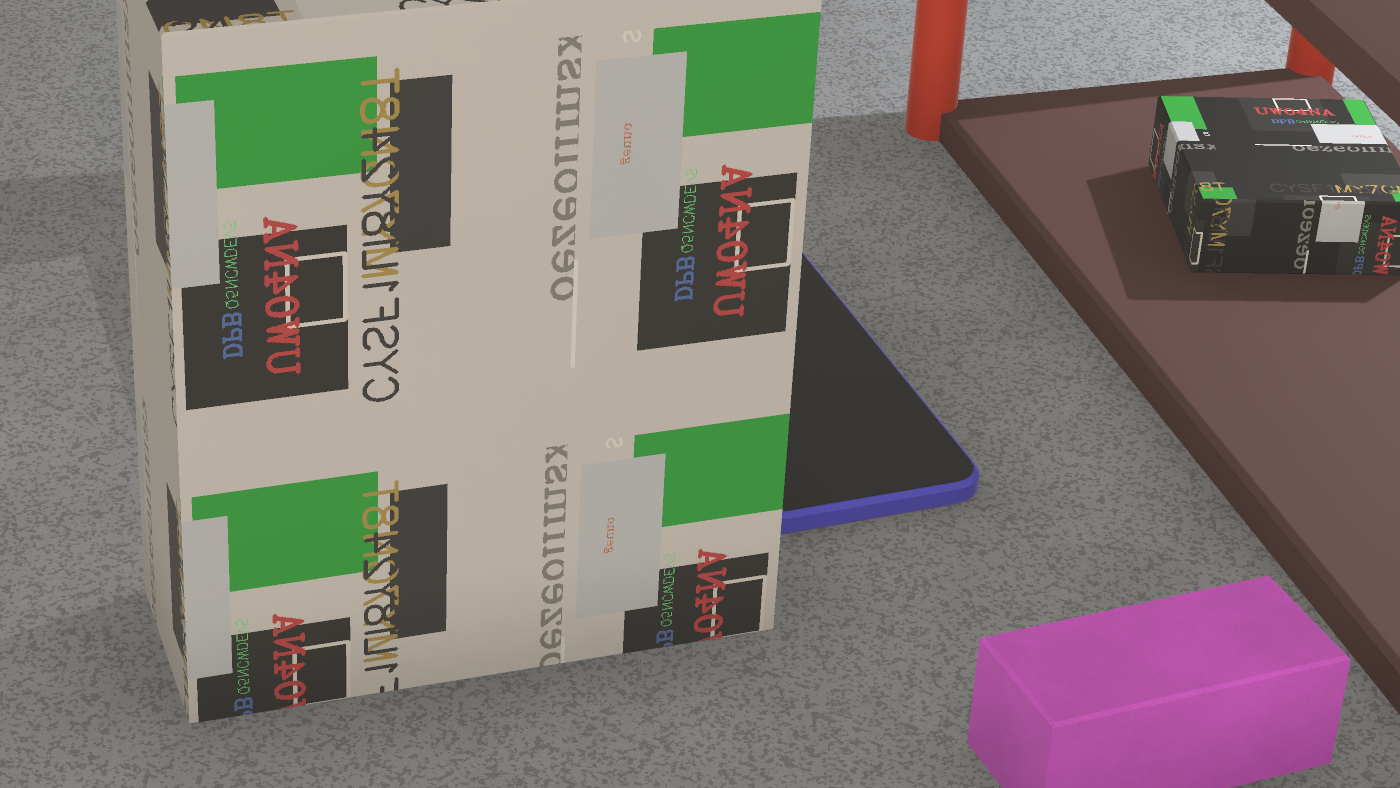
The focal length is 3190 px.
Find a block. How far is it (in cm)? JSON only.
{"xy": [1161, 694], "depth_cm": 83.1}
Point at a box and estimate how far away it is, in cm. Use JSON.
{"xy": [1277, 185], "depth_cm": 107.6}
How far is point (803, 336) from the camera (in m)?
1.04
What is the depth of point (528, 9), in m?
0.78
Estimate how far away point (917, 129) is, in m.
1.18
